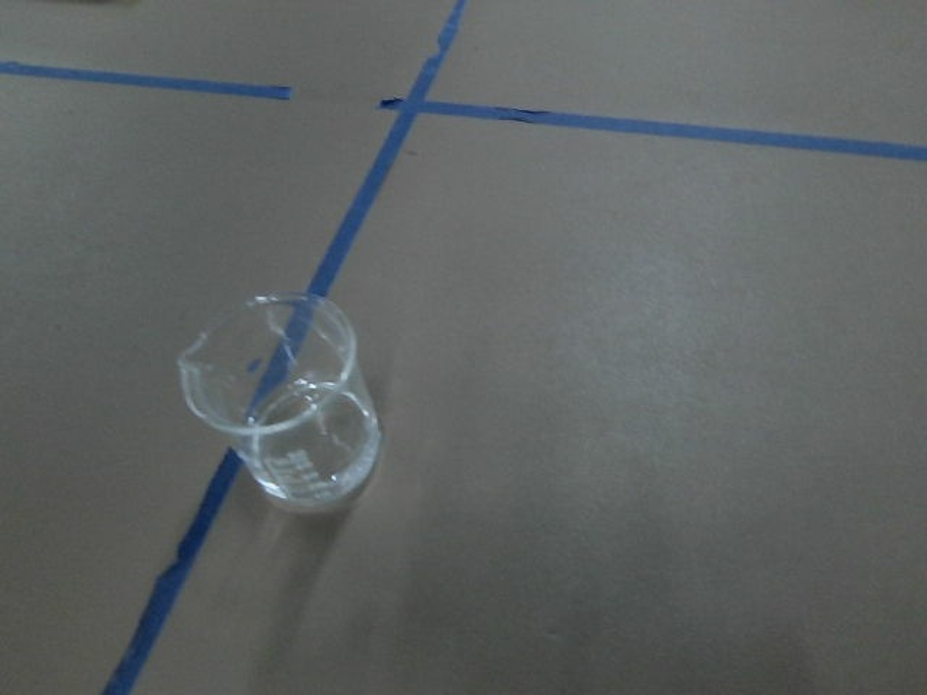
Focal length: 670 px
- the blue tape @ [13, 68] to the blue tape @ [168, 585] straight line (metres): 0.361
